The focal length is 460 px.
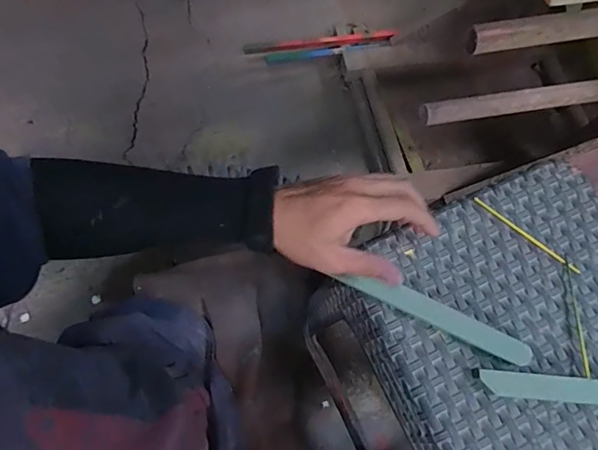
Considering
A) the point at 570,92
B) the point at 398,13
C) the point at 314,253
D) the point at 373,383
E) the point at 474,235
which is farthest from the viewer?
the point at 398,13

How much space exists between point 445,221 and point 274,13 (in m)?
0.974

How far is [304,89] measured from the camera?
1099 millimetres

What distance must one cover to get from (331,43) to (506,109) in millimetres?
566

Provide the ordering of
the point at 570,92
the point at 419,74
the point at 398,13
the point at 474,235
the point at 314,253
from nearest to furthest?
the point at 314,253 < the point at 474,235 < the point at 570,92 < the point at 419,74 < the point at 398,13

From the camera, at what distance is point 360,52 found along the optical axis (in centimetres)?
108.3

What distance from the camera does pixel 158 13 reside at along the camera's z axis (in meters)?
1.189

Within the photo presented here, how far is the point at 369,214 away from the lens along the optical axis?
35.6 centimetres

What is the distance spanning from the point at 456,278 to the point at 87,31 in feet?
3.665

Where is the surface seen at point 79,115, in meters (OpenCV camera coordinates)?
(-0.520, -0.259, 1.097)

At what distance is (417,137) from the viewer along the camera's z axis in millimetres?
1044

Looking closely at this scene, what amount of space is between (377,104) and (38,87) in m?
0.828

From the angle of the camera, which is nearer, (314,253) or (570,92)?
(314,253)

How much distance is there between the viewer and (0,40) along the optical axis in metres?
1.146

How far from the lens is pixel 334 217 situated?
35.7 cm

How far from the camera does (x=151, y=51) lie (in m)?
1.147

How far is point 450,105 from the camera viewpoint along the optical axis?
2.108ft

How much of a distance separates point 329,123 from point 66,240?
2.588 ft

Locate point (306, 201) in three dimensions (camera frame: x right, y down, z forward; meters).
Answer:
(0.006, -0.019, 0.371)

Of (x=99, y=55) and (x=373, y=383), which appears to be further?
(x=99, y=55)

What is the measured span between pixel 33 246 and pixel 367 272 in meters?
0.263

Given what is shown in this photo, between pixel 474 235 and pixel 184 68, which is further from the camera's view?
pixel 184 68

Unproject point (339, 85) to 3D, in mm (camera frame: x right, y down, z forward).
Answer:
(95, -329, 1088)
